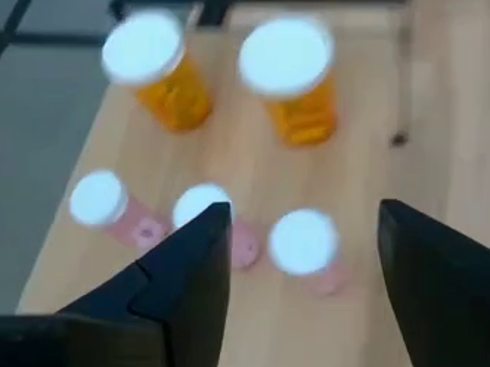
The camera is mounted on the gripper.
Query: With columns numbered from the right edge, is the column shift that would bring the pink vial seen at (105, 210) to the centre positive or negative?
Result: negative
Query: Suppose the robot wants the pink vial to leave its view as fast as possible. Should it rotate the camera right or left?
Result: right
